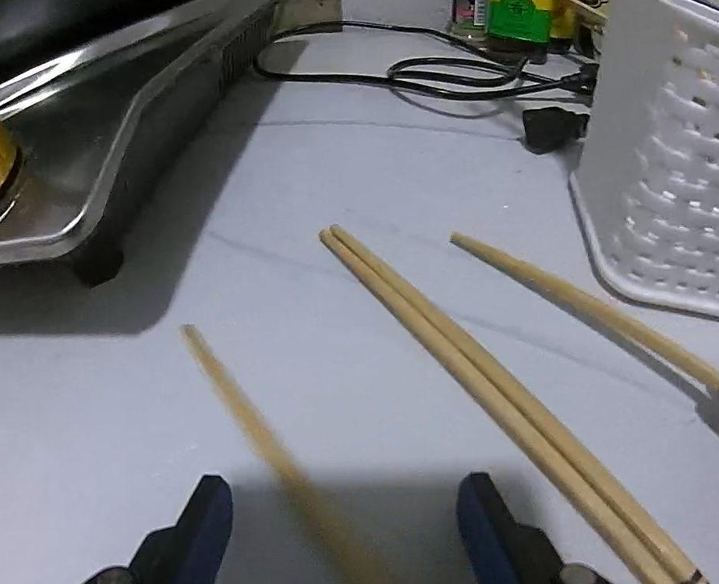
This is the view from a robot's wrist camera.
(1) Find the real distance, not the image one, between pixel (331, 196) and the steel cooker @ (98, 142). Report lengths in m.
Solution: About 0.119 m apart.
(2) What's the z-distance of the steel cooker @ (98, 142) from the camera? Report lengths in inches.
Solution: Approximately 5.2 in.
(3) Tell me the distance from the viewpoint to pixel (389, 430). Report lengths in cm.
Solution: About 13.9 cm.
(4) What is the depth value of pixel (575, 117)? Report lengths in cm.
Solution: The depth is 26.1 cm.
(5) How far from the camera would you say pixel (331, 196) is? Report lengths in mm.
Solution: I'd estimate 230 mm.
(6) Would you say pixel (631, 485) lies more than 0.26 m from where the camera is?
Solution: No
